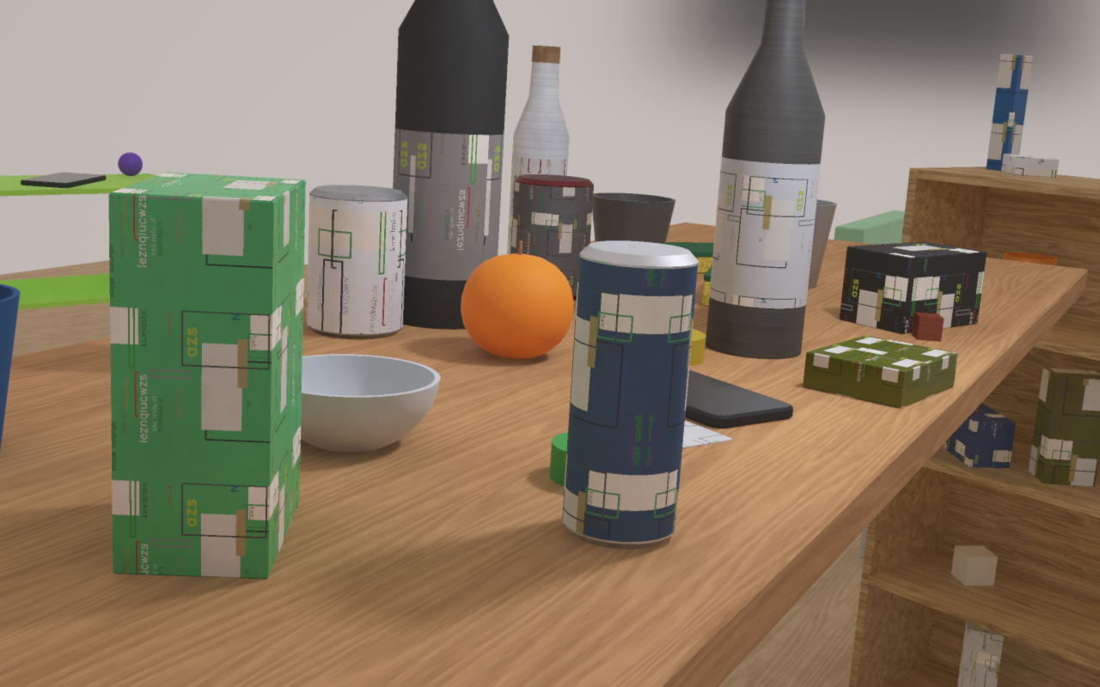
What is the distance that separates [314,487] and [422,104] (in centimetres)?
44.3

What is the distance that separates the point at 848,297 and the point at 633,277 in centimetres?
66.2

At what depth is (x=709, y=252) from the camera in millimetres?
1404

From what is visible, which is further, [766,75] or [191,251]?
[766,75]

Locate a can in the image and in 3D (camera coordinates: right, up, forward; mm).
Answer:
[628,392], at (34, -22, 565)

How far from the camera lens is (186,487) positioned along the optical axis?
0.517m

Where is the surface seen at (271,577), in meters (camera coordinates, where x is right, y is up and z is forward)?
(-0.114, -0.096, 0.530)

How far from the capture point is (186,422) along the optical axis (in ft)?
1.677

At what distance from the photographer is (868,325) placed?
1.159 meters

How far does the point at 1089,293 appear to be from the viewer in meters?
2.196

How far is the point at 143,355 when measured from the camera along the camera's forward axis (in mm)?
505

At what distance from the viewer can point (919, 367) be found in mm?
883

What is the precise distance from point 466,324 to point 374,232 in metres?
0.102

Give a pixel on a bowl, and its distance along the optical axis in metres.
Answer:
(363, 413), 0.672 metres

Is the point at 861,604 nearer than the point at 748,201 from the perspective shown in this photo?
No

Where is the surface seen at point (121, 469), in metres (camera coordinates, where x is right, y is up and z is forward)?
(-0.170, -0.050, 0.514)

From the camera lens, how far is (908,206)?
2.150 meters

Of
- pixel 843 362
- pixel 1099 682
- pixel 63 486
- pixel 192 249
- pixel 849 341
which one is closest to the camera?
pixel 192 249

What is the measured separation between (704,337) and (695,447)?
23.4 cm
